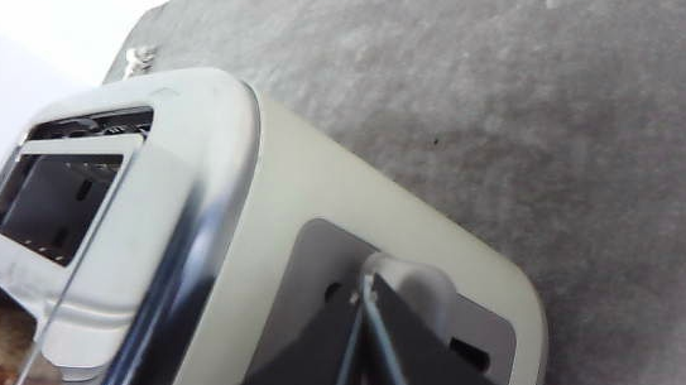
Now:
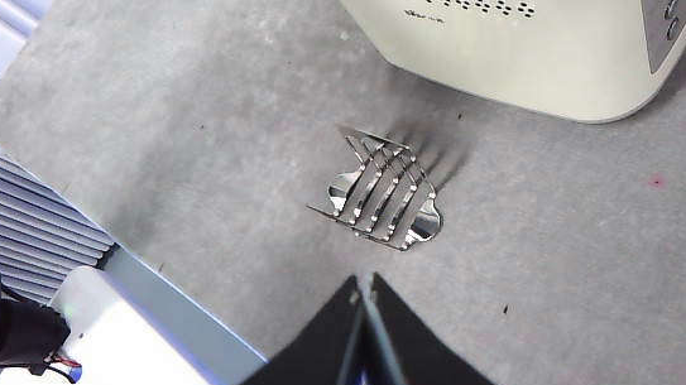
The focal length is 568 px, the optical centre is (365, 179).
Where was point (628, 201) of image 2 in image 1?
out of view
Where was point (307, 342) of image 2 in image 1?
on the gripper
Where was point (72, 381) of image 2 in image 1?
out of view
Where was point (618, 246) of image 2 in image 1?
out of view
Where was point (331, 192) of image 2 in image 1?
out of view
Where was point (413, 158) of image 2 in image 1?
out of view
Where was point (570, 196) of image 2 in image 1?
out of view
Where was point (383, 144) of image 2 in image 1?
out of view
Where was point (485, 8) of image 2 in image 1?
out of view
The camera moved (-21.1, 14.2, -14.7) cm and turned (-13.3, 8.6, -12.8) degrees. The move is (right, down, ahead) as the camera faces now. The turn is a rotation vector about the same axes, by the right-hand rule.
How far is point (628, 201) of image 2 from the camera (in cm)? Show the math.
Match in image 1: out of view, so can't triangulate
Estimated depth ~ 39.4 cm
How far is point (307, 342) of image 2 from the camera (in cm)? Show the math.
Match in image 1: it moves with the camera, so can't triangulate
Estimated depth ~ 9.6 cm
